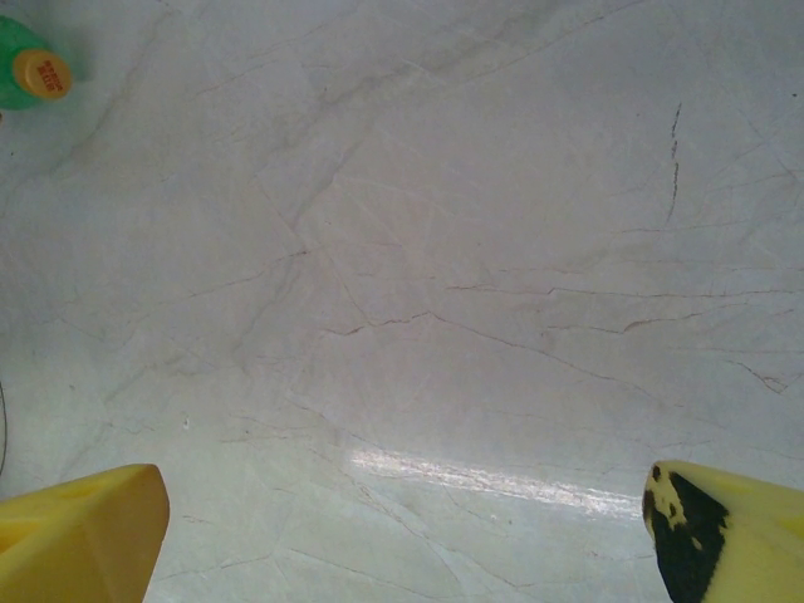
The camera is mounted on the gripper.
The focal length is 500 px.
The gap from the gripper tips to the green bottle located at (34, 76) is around 38.2 cm.
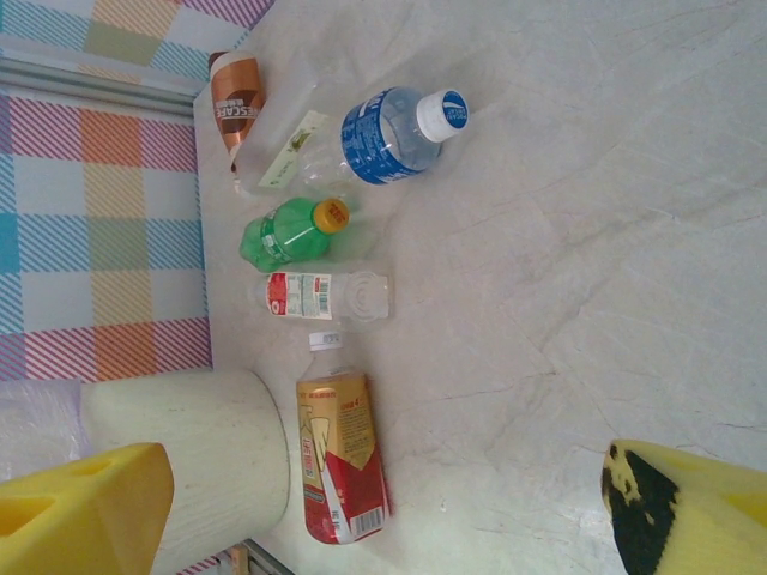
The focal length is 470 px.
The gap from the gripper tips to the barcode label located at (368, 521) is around 35.3 cm.
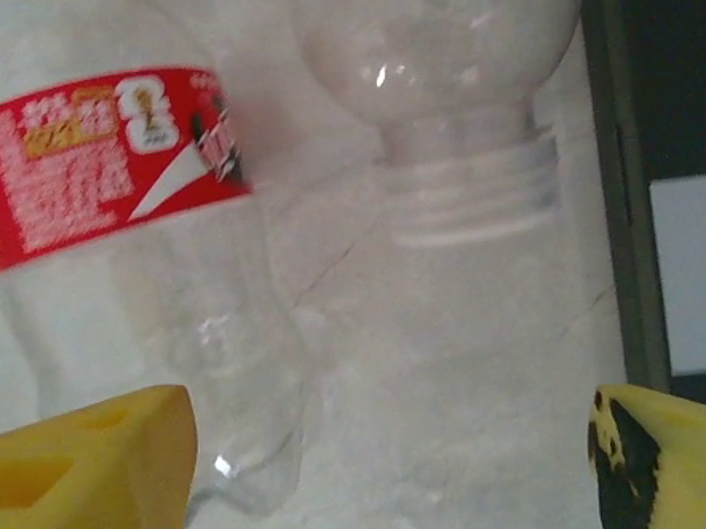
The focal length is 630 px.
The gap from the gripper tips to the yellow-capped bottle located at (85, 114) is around 8.2 cm.
